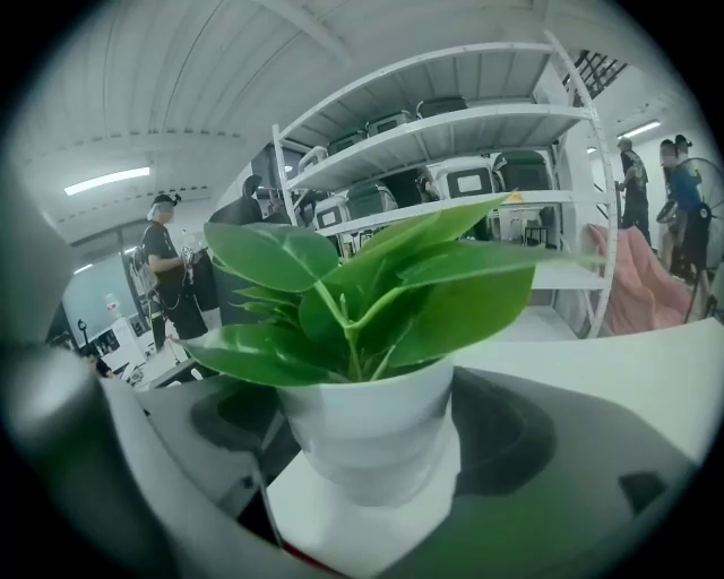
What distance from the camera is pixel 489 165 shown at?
25.16 inches

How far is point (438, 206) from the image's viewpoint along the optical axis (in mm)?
739

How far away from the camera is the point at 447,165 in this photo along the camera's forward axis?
0.728m

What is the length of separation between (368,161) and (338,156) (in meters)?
0.223

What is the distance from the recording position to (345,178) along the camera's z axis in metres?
1.219

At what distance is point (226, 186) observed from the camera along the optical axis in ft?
8.768

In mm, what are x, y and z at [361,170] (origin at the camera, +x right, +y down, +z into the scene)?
(8, -869, 1117)

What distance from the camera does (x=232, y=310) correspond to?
20.72 inches

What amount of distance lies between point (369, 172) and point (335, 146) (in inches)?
13.72

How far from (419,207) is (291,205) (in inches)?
36.41

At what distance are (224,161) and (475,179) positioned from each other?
345.1 cm

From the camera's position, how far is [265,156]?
4092mm

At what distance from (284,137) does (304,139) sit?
199 mm

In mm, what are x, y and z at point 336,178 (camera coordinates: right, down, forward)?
(-182, -834, 1163)

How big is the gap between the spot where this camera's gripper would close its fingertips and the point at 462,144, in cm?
136.4

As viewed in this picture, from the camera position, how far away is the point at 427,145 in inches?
32.77

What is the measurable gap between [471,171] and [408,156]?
496 millimetres

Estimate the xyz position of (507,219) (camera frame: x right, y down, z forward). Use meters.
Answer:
(3.510, -1.608, 3.158)

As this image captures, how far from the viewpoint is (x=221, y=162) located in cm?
195.2
